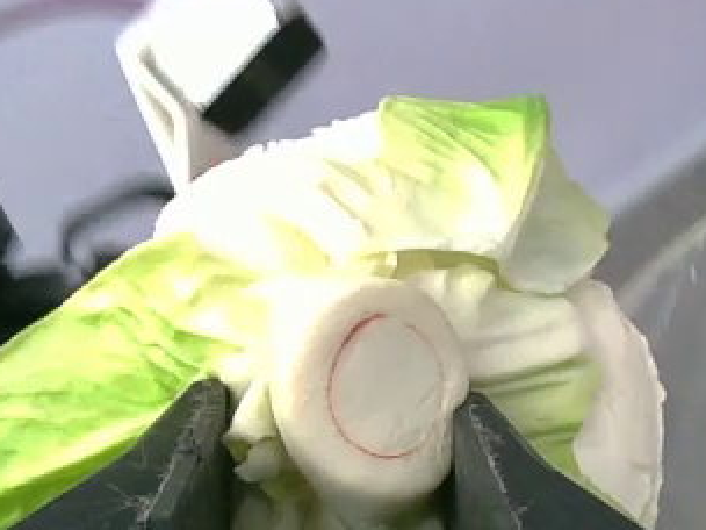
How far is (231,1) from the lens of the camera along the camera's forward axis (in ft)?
0.843

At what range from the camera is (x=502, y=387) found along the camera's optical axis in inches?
5.45

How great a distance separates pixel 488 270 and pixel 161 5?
0.525 feet

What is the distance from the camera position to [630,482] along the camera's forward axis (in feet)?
0.470

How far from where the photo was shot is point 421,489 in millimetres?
124

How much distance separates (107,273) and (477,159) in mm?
64

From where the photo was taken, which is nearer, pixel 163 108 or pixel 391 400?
pixel 391 400

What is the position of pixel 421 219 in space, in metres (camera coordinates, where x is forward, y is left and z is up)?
(0.144, -0.011, 0.007)

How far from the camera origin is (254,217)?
0.479ft

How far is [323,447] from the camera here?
4.75 inches

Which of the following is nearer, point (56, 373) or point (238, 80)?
point (56, 373)

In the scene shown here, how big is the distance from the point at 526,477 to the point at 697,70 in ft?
2.117

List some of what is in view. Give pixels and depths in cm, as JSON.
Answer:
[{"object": "toy cabbage", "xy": [419, 191], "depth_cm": 15.0}]

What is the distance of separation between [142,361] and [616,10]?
58.0cm

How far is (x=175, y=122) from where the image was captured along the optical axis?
0.249m

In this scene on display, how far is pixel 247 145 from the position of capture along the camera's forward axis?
271 millimetres

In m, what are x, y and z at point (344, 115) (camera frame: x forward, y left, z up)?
(0.629, 0.005, 0.102)

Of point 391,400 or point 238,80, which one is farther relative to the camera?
point 238,80
